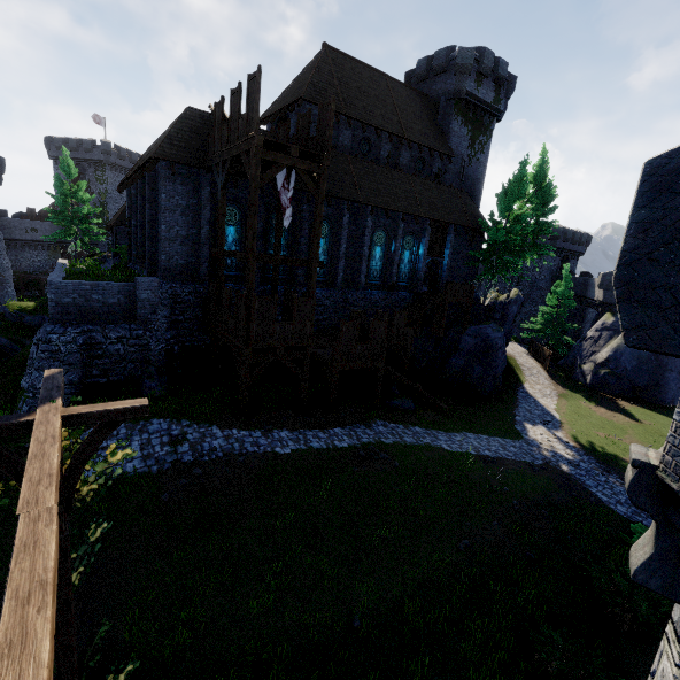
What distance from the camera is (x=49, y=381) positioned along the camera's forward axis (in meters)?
5.86

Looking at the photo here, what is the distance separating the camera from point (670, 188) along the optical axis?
3.34 meters

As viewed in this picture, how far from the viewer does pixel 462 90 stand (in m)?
31.1

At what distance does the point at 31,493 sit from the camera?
342 cm

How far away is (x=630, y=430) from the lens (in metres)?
27.2

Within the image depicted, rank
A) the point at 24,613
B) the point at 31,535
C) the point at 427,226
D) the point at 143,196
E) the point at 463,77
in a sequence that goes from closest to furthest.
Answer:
the point at 24,613 → the point at 31,535 → the point at 143,196 → the point at 427,226 → the point at 463,77

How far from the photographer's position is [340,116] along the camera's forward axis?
2585 cm

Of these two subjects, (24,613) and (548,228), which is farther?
(548,228)

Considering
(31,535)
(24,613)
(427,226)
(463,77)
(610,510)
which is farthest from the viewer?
(463,77)

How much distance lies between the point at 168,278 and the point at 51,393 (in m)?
15.3

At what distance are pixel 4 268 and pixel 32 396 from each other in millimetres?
40658

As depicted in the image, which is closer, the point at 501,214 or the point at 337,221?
the point at 337,221

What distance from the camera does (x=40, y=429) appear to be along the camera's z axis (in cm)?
450

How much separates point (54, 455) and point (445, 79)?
128 feet

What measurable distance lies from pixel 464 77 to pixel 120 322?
32.8 m

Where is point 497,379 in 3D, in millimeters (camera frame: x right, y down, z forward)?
(13539, 3383, 31426)

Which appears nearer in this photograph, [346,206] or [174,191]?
[174,191]

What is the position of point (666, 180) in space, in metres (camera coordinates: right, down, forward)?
(3.03, -1.47, 3.36)

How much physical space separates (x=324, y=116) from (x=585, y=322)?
159 feet

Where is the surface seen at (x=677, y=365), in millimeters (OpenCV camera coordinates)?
(30837, 2349, 33365)

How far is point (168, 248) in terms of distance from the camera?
19.1 m

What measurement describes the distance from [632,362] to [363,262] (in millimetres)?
28561

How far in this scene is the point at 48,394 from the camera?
5.42 meters
